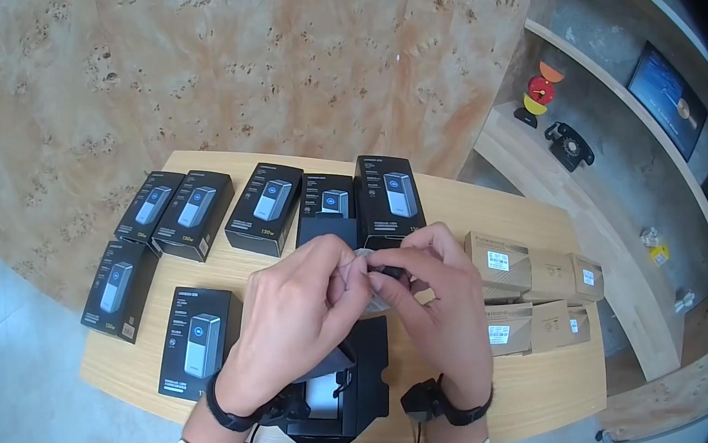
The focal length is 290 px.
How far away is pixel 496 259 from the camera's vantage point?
1.495 feet

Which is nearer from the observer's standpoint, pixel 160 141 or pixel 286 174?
pixel 286 174

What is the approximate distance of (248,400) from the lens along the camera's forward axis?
0.18 metres

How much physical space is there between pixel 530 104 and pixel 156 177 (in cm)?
134.6

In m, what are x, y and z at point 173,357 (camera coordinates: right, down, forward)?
(-0.262, 0.200, 0.325)

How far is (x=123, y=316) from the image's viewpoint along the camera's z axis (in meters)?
0.34

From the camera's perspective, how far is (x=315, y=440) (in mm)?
293

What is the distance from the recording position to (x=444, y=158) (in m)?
1.41

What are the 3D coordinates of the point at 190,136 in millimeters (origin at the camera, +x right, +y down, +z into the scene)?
(-583, -323, 889)

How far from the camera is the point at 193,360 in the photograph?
327 mm

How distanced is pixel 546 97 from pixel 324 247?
4.125 feet

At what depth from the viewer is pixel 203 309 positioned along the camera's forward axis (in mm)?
380

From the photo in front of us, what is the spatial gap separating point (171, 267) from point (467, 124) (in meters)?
1.29

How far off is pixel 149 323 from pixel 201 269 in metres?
0.15

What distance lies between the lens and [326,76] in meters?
1.13

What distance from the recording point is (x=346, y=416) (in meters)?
0.33

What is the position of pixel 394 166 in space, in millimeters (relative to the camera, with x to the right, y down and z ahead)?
(77, -103, 525)

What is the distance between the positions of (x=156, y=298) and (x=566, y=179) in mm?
1411

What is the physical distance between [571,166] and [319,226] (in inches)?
42.17
